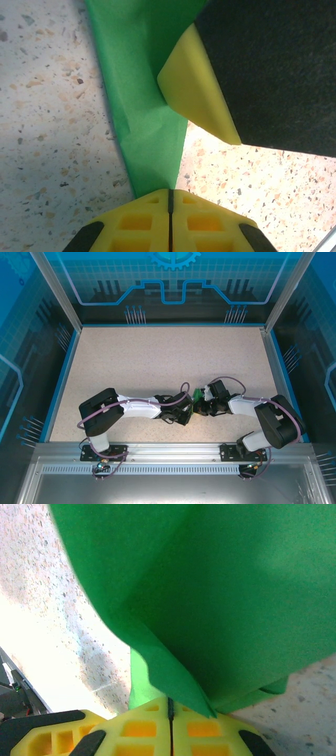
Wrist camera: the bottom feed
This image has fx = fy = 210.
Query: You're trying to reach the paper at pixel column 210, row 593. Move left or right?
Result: right
